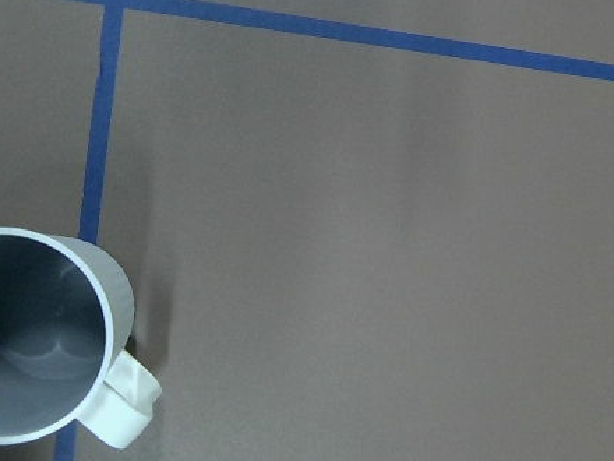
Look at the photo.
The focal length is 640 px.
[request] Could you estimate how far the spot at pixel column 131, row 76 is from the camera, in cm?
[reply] 34.5
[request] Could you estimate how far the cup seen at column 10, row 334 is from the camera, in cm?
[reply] 33.4
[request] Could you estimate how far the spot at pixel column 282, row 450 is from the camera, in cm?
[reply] 35.4
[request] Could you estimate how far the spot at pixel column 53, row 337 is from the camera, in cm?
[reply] 33.7
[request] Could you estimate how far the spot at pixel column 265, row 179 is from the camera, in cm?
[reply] 35.4
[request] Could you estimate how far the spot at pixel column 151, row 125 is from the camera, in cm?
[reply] 34.6
